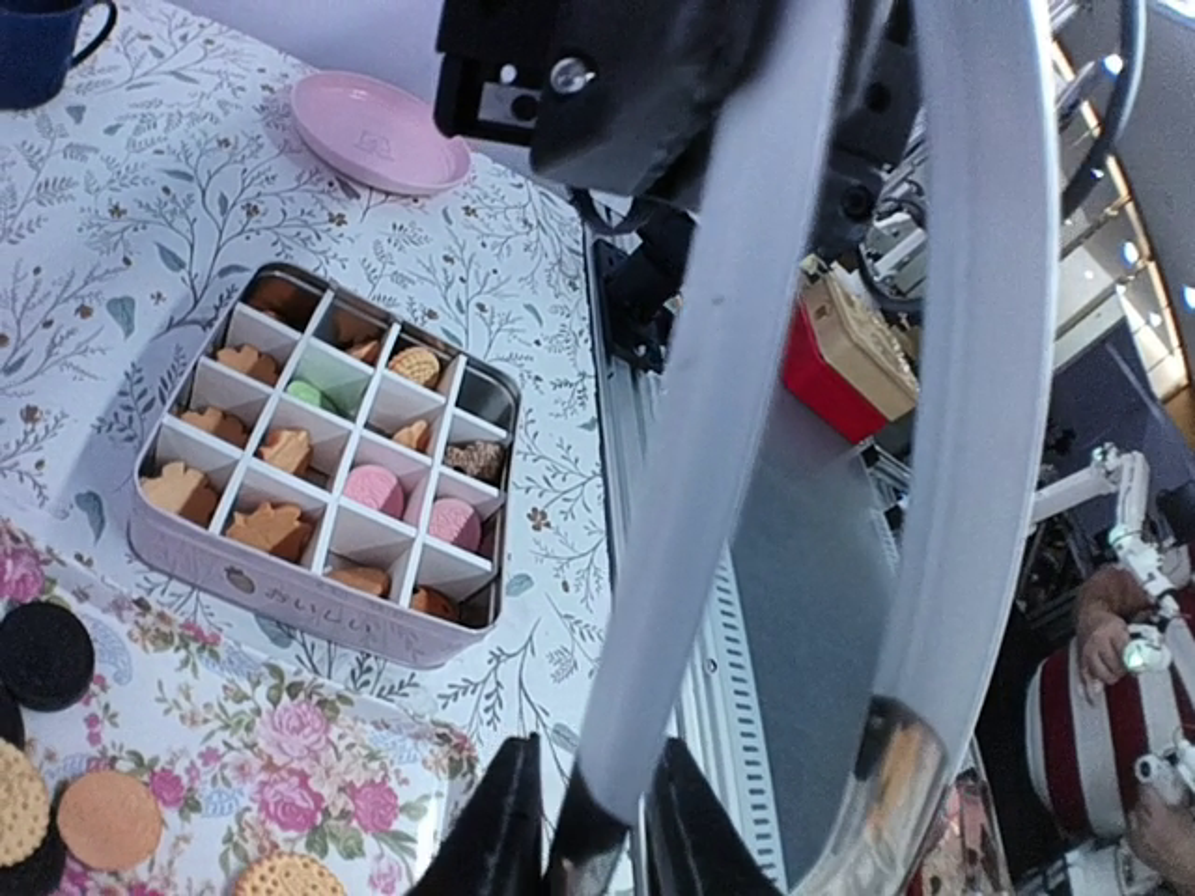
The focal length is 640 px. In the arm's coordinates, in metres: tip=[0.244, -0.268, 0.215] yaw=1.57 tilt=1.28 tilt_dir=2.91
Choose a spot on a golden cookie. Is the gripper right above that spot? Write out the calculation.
Golden cookie: pixel (284, 872)
Spot straight below the gripper: (297, 831)
Error right in the picture ≈ -0.005 m
Error up in the picture ≈ -0.020 m
Picture right, in the arm's axes = (cos(yaw), sin(yaw)) = (cos(1.57), sin(1.57)) = (0.001, 1.000)
Picture up, in the arm's axes = (-sin(yaw), cos(yaw)) = (-1.000, 0.001)
Move = error right × picture right + error up × picture up = -0.005 × (0.001, 1.000) + (-0.020) × (-1.000, 0.001) = (0.020, -0.005) m
Target = tip + move = (0.244, -0.268) + (0.020, -0.005) = (0.264, -0.273) m
Distance to move = √(0.020² + (-0.005)²) = 0.021 m
Lined up (within 0.02 m)? 0.021 ≥ 0.02, so no
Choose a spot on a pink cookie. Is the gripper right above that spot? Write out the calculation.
Pink cookie: pixel (370, 484)
Spot straight below the gripper: (297, 831)
Error right in the picture ≈ -0.009 m (measured in the arm's xy plane; from this camera angle, the point appears right of the landing spot)
Error up in the picture ≈ 0.170 m
Picture right, in the arm's axes = (cos(yaw), sin(yaw)) = (cos(1.57), sin(1.57)) = (0.001, 1.000)
Picture up, in the arm's axes = (-sin(yaw), cos(yaw)) = (-1.000, 0.001)
Move = error right × picture right + error up × picture up = -0.009 × (0.001, 1.000) + 0.170 × (-1.000, 0.001) = (-0.170, -0.009) m
Target = tip + move = (0.244, -0.268) + (-0.170, -0.009) = (0.074, -0.277) m
Distance to move = √((-0.170)² + (-0.009)²) = 0.170 m
Lined up (within 0.02 m)? 0.170 ≥ 0.02, so no
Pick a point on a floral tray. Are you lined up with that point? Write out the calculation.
Floral tray: pixel (258, 756)
Spot straight below the gripper: (297, 831)
Error right in the picture ≈ -0.023 m
Error up in the picture ≈ 0.029 m
Picture right, in the arm's axes = (cos(yaw), sin(yaw)) = (cos(1.57), sin(1.57)) = (0.001, 1.000)
Picture up, in the arm's axes = (-sin(yaw), cos(yaw)) = (-1.000, 0.001)
Move = error right × picture right + error up × picture up = -0.023 × (0.001, 1.000) + 0.029 × (-1.000, 0.001) = (-0.029, -0.023) m
Target = tip + move = (0.244, -0.268) + (-0.029, -0.023) = (0.215, -0.291) m
Distance to move = √((-0.029)² + (-0.023)²) = 0.037 m
Lined up (within 0.02 m)? 0.037 ≥ 0.02, so no
